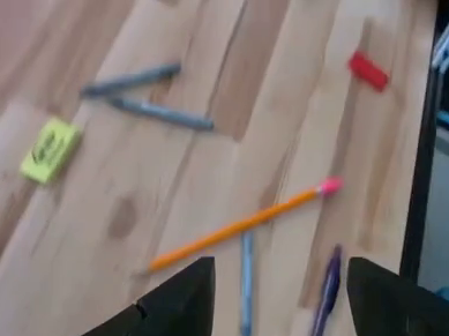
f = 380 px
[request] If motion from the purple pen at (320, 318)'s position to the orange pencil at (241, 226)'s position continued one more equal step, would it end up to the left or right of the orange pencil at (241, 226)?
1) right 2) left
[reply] 2)
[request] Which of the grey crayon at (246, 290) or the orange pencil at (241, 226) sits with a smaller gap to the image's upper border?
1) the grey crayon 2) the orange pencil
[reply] 2)
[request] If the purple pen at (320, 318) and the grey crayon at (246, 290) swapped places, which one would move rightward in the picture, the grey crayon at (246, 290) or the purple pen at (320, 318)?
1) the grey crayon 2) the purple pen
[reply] 1)
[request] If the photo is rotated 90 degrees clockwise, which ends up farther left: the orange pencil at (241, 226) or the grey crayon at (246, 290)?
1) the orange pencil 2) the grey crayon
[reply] 2)
